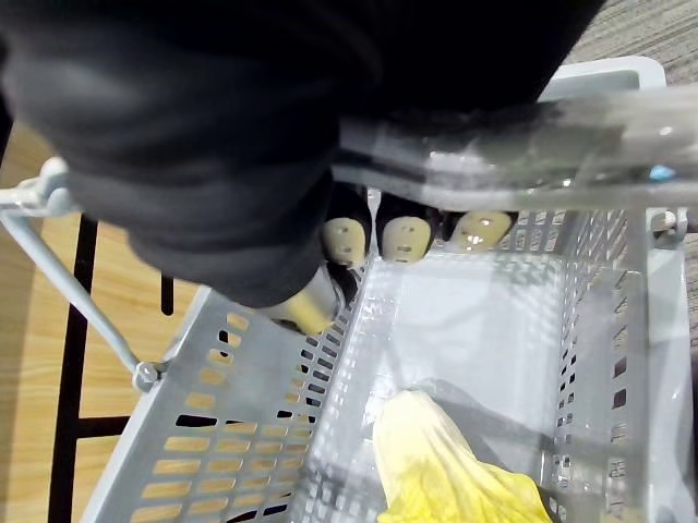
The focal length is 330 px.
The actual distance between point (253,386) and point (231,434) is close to 36 millimetres.
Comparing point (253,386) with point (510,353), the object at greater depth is point (510,353).
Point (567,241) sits 300 millimetres from the camera.
